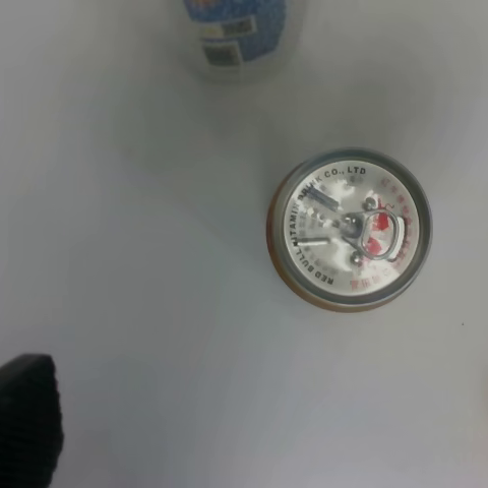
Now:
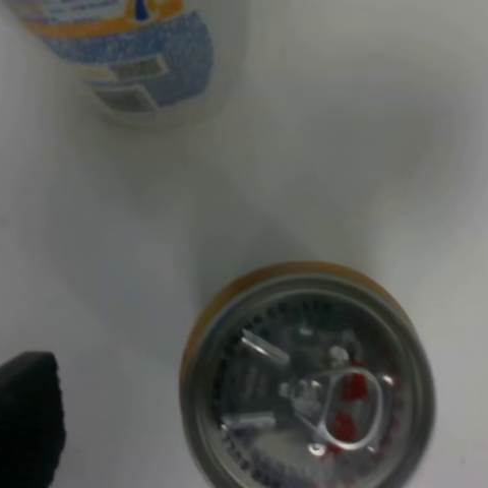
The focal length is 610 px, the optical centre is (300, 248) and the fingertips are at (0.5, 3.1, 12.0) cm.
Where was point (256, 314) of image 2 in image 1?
[317, 176]
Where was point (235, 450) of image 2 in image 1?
[304, 259]
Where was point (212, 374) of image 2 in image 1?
[290, 212]
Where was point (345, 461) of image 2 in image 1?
[374, 266]
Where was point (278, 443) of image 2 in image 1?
[331, 255]
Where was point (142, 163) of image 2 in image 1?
[226, 107]
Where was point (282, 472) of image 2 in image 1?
[334, 273]
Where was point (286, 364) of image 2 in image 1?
[336, 208]
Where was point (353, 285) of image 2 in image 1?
[379, 156]
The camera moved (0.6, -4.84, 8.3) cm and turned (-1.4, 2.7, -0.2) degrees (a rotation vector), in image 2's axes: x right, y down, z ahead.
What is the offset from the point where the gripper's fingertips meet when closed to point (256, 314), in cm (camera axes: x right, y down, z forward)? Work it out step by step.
Match in image 1: (317, 176)
Lens distortion: small
With the camera's turn undone = (317, 176) rotated by (1.4, -2.7, 0.2) degrees = (289, 161)
Shift in y = 161 - 314 = -153 px
Pixels from centre = 161 - 248 = -87 px
Depth = (focal length · move down - pixels from centre · move ahead) / shift = (610 · (-4.84) - (-87) · 8.3) / (-153) = (-2952.4 - (-722.1)) / (-153) = -2230.3 / (-153) = 14.6 cm
Right of the camera = (x - centre x) · depth / focal length = (256 - 300) · 14.6 / 610 = -1.1 cm
Down from the camera = (y - centre y) · depth / focal length = (314 - 248) · 14.6 / 610 = 1.6 cm
Offset = (right, down, depth) - fingertips = (-1.1, 1.6, 14.6) - (0.5, 3.1, 12.0) = (-1.6, -1.5, 2.6) cm
Between the fingers? no
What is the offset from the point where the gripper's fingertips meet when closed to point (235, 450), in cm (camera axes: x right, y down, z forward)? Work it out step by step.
Match in image 1: (304, 259)
Lens distortion: small
With the camera's turn undone = (304, 259) rotated by (1.4, -2.7, 0.2) degrees = (275, 244)
Shift in y = 244 - 450 = -206 px
Pixels from centre = 244 - 248 = -4 px
Depth = (focal length · move down - pixels from centre · move ahead) / shift = (610 · (-4.84) - (-4) · 8.3) / (-206) = (-2952.4 - (-33.2)) / (-206) = -2919.2 / (-206) = 14.2 cm
Right of the camera = (x - centre x) · depth / focal length = (235 - 300) · 14.2 / 610 = -1.5 cm
Down from the camera = (y - centre y) · depth / focal length = (450 - 248) · 14.2 / 610 = 4.7 cm
Offset = (right, down, depth) - fingertips = (-1.5, 4.7, 14.2) - (0.5, 3.1, 12.0) = (-2.0, 1.6, 2.2) cm
Between the fingers? no
